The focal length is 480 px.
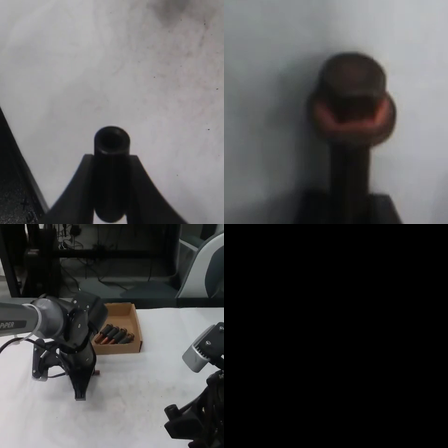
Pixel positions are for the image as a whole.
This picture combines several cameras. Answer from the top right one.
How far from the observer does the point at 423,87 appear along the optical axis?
0.113m

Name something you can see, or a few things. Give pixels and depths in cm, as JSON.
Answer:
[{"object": "bolt", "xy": [353, 108], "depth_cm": 9.1}]

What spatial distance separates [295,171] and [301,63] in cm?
2.6

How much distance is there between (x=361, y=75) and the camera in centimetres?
9.2

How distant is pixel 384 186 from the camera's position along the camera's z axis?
0.395 ft

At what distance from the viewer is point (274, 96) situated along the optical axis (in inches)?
3.99

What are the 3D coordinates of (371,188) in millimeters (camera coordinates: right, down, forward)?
(9, 19, 119)

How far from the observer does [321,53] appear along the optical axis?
10.1cm

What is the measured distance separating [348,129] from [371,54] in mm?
20

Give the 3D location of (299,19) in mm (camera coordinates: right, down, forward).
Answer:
(-7, -19, 96)

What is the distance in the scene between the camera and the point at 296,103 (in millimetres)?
104

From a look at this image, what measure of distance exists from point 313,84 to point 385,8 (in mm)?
22

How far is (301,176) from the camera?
11.2cm

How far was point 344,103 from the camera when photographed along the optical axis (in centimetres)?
9.1
